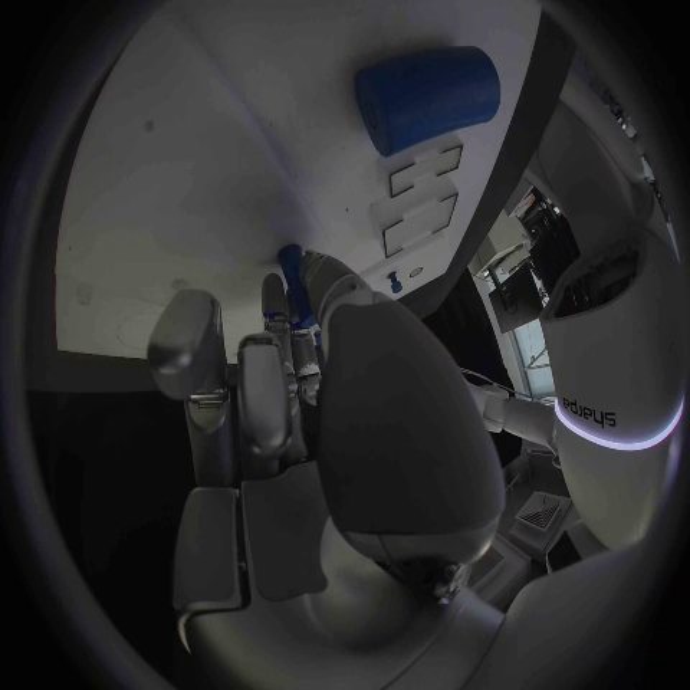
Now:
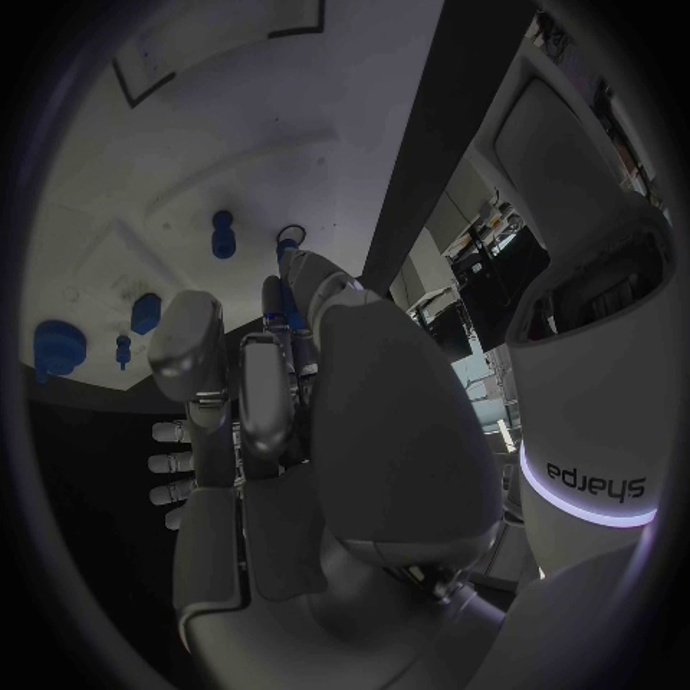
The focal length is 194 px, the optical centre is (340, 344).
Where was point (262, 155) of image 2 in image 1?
[412, 248]
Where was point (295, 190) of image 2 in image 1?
[421, 254]
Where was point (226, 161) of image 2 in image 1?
[398, 253]
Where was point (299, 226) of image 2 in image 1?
[420, 265]
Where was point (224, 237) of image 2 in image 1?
[397, 284]
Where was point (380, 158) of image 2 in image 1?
[459, 226]
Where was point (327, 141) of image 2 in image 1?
[437, 234]
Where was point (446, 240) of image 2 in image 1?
[511, 203]
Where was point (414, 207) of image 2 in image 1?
[479, 232]
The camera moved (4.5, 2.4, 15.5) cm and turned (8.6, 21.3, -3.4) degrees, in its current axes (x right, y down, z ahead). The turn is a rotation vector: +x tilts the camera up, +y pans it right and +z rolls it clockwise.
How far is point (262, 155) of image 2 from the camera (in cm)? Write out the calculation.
Same point in image 1: (412, 248)
Lens distortion: too large to triangulate
Depth by eye ≈ 7.6 cm
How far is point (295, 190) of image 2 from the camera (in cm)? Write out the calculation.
Same point in image 1: (421, 254)
Lens distortion: too large to triangulate
Depth by eye ≈ 10.3 cm
